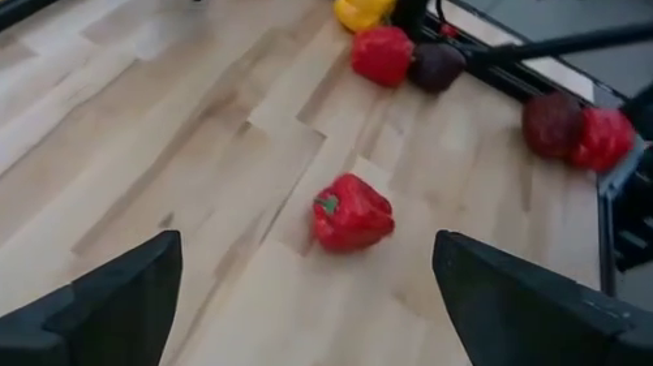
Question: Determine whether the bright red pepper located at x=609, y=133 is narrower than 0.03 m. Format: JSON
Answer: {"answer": false}

